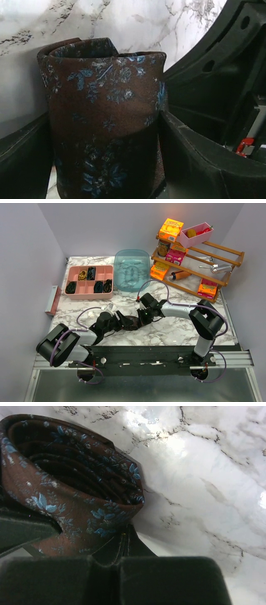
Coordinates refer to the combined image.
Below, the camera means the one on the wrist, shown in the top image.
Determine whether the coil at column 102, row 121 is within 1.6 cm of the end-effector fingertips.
no
